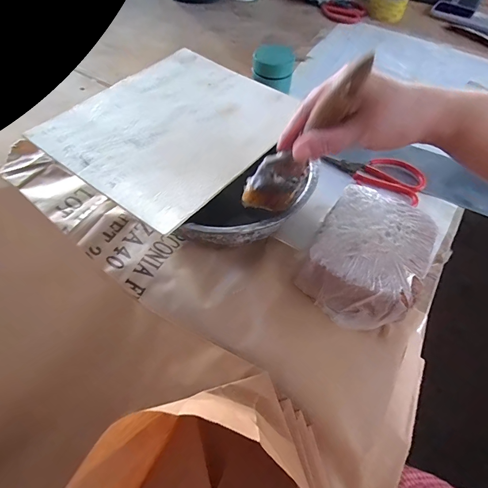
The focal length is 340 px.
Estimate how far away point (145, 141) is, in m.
0.426
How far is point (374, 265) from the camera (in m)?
0.355
